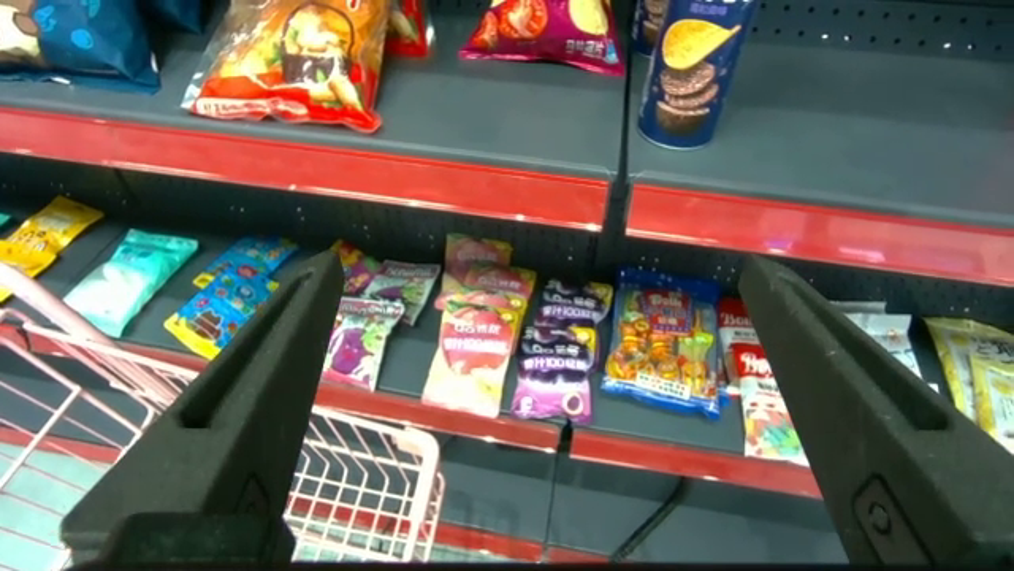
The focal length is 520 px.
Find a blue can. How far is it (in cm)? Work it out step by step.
Position in the image: (705, 24)
Opposite edges: (653, 55), (729, 79)
Apparent size = sqrt((729 - 653)^2 + (79 - 55)^2) = 80 px
True size ≈ 6.0 cm
Distance = focal length * true size / apparent size = 520 * 6.0 / 80 = 39.0 cm
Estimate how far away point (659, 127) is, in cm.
42.9
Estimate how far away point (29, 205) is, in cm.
104.6
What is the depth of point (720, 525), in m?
1.035
